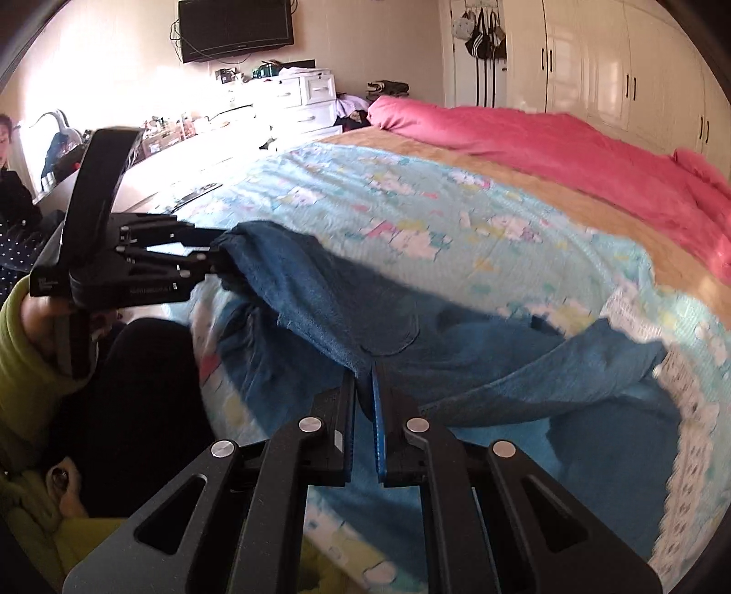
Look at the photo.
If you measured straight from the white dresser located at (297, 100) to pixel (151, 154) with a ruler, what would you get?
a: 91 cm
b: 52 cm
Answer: a: 91 cm
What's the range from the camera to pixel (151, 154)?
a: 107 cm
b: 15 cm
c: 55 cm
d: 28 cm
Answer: a: 107 cm
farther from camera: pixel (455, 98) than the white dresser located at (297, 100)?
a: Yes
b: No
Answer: a: Yes
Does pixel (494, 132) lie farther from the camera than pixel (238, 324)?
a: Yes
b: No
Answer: a: Yes
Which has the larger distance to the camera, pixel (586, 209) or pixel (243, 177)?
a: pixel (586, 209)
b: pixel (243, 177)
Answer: b: pixel (243, 177)
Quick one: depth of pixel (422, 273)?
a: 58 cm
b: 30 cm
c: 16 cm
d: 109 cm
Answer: b: 30 cm
